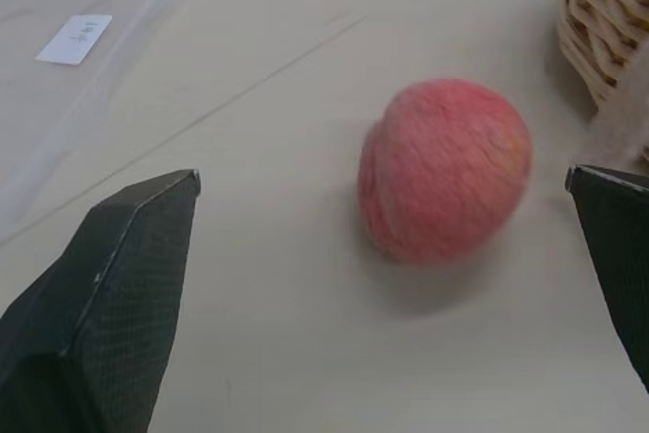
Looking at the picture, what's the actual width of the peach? Approx. 53 millimeters.
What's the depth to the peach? Approx. 172 millimeters.
